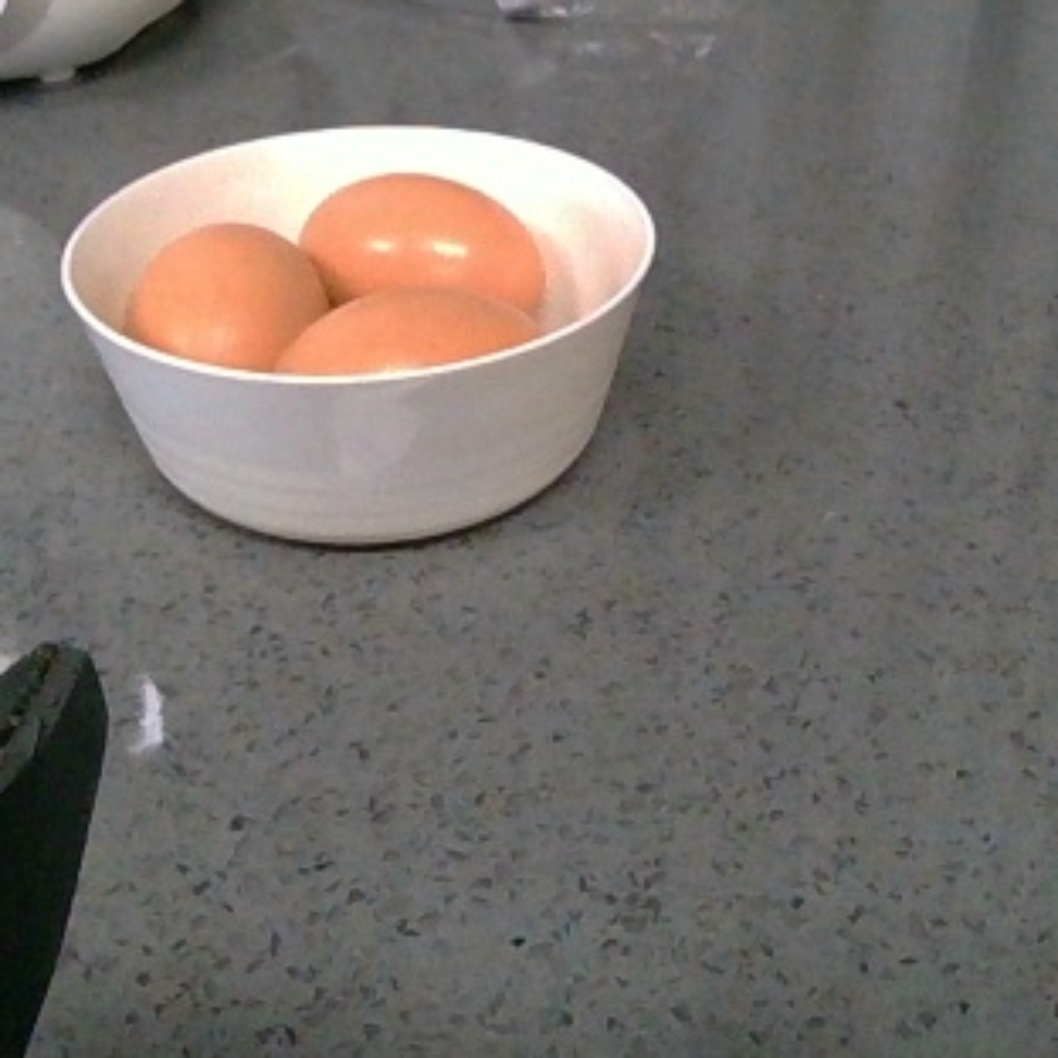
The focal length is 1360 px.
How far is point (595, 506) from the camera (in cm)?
27.1
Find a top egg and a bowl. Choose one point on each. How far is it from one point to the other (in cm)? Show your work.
Top egg: pixel (401, 228), depth ≈ 29.3 cm
Bowl: pixel (401, 456), depth ≈ 23.7 cm
Offset in the image plane ≈ 4.6 cm
Depth offset = 29.3 - 23.7 = 5.6 cm
Straight-line distance = √(offset in the image plane² + depth offset²) = √(4.6² + 5.6²) = 7.2 cm
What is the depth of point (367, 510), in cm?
24.7
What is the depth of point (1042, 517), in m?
0.267
